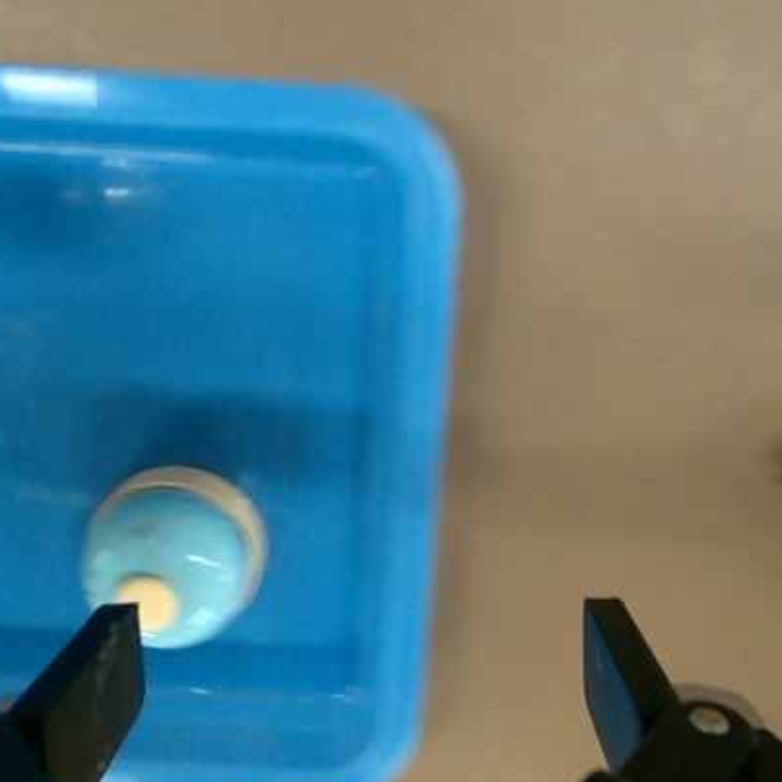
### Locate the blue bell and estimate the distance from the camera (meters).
(x=171, y=555), 0.254 m

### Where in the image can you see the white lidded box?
I don't see any white lidded box in this image.

